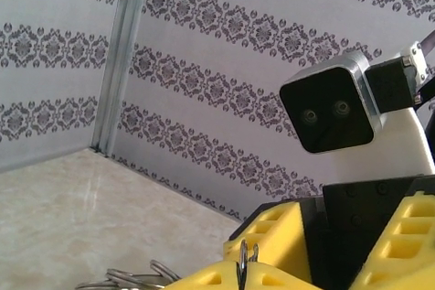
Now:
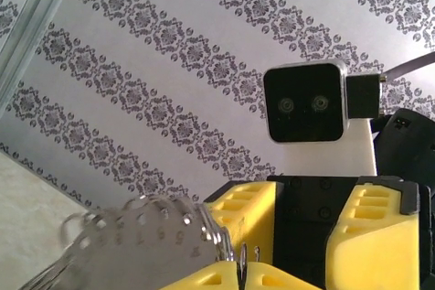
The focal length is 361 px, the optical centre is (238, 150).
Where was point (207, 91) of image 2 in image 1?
[283, 68]
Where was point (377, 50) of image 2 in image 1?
out of view
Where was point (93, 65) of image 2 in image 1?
[176, 71]
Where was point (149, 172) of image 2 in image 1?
[245, 158]
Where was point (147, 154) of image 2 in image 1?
[240, 141]
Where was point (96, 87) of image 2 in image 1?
[183, 90]
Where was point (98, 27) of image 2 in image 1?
[173, 36]
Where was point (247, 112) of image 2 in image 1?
hidden
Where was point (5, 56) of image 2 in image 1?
[107, 82]
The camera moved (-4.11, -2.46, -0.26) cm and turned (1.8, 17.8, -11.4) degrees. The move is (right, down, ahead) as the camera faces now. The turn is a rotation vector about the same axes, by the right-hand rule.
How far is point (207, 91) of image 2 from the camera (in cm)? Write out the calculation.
Match in image 1: (283, 68)
Lens distortion: small
With the camera's turn undone = (283, 68) rotated by (-1.8, -17.8, 11.4) degrees = (185, 79)
Parallax in x = 185 − 207 = -22 px
Pixels from centre = 185 − 238 = -53 px
Depth = (focal length × move right − pixels from centre × move ahead) / parallax = (361 × (-4.11) − (-53) × (-0.26)) / (-22) = (-1483.71 − 13.78) / (-22) = -1497.49 / (-22) = 68.1 cm
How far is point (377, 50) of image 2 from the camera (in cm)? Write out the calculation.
Match in image 1: out of view, so can't triangulate
Depth by eye ≈ 65.2 cm
